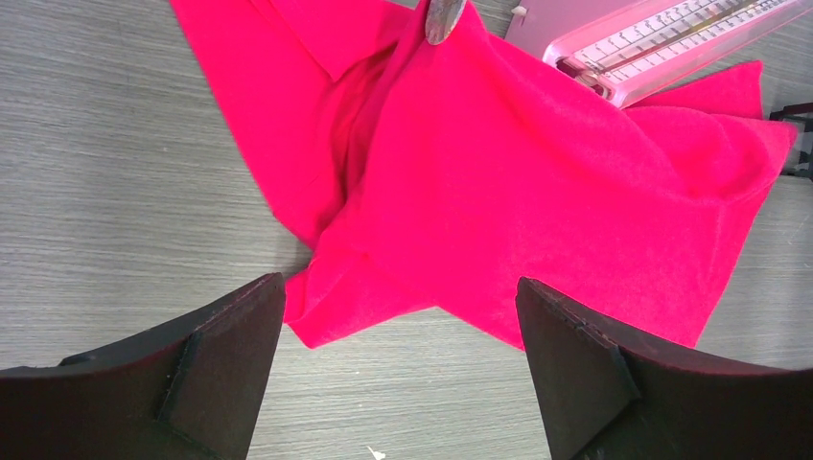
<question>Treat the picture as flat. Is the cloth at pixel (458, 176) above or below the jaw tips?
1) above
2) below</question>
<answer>1)</answer>
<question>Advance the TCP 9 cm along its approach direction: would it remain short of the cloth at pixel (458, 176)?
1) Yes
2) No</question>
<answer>1)</answer>
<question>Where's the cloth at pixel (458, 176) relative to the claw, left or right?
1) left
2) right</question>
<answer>2)</answer>
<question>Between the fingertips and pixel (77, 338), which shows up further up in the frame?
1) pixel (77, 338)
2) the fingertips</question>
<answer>2)</answer>
